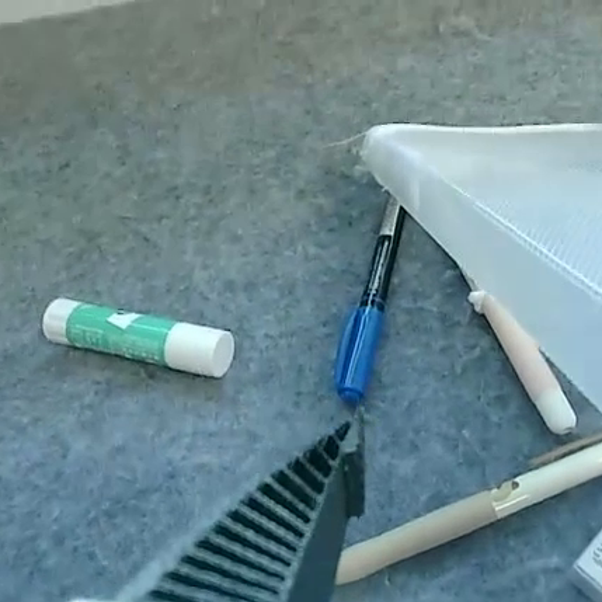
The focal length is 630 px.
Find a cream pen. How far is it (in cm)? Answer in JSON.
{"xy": [494, 505], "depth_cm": 22.5}
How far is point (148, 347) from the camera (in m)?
0.27
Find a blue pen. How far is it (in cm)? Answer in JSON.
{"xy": [361, 337], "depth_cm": 26.7}
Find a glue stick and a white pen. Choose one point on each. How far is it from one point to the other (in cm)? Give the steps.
Glue stick: at (139, 337), depth ≈ 27.3 cm
White pen: at (522, 362), depth ≈ 25.5 cm
Offset across the image ≈ 16.0 cm
Depth offset = 27.3 - 25.5 = 1.8 cm
Straight-line distance = √(offset across the image² + depth offset²) = √(16.0² + 1.8²) = 16.1 cm
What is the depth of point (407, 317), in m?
0.28
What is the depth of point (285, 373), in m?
0.27
